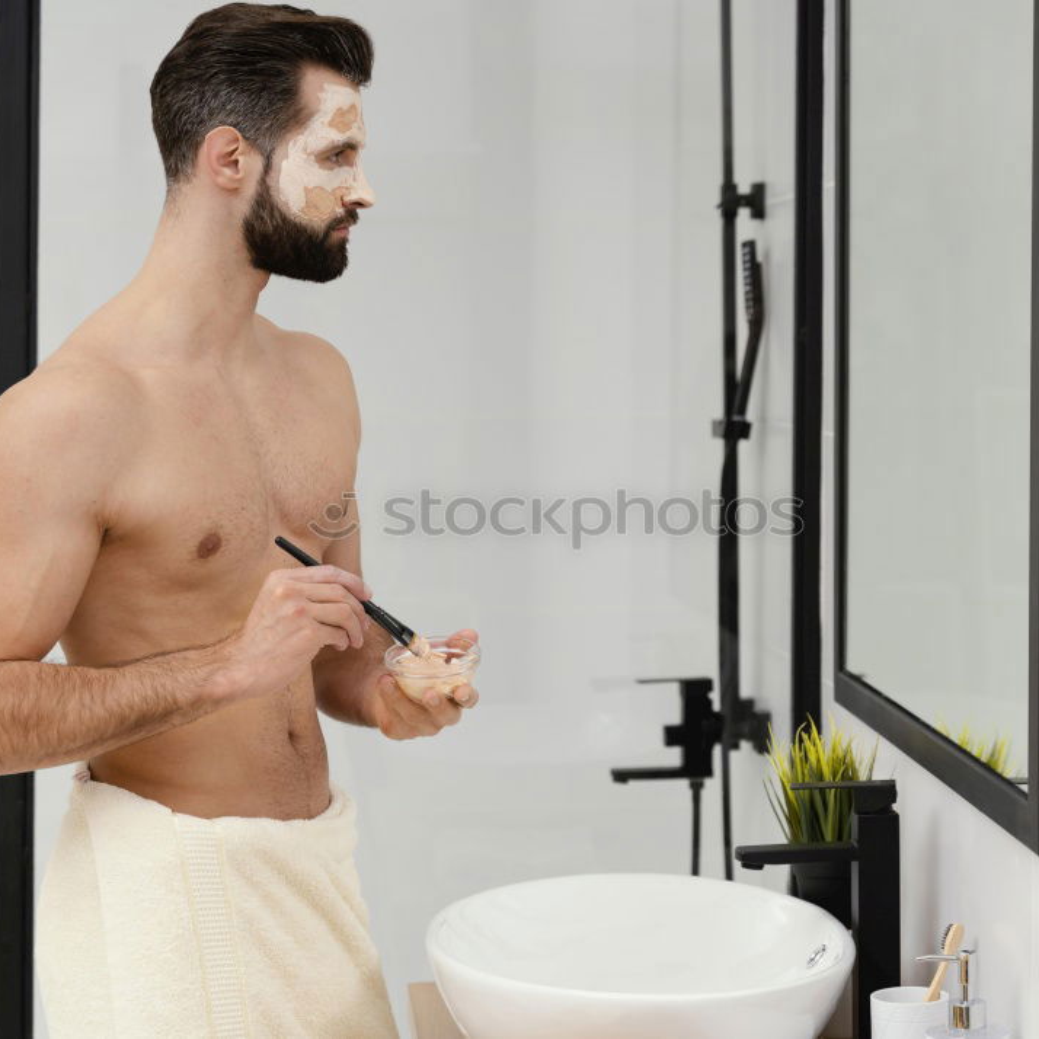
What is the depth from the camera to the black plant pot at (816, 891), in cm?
156.5
